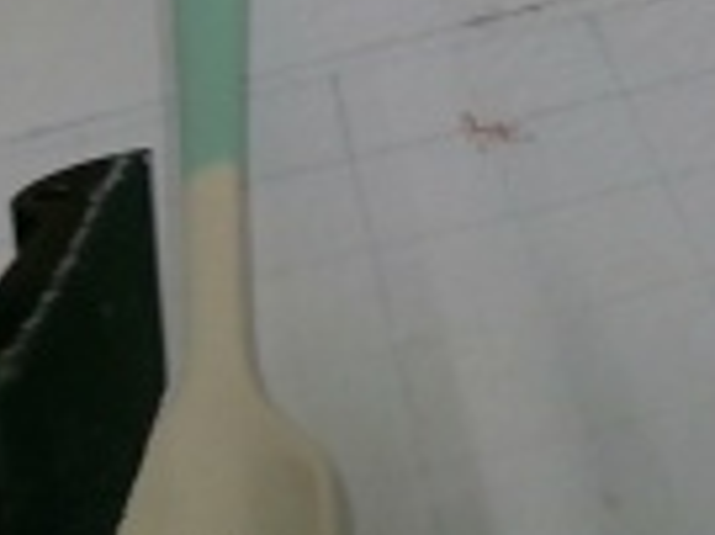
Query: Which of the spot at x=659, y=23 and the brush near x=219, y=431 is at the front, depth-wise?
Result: the brush near x=219, y=431
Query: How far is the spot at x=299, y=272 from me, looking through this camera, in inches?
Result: 7.3 in
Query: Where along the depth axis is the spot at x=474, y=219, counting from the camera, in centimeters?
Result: 18.5 cm
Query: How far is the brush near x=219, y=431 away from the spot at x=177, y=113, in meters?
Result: 0.068 m
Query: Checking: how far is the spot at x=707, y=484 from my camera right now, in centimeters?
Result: 15.3 cm
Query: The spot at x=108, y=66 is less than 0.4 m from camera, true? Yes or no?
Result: yes
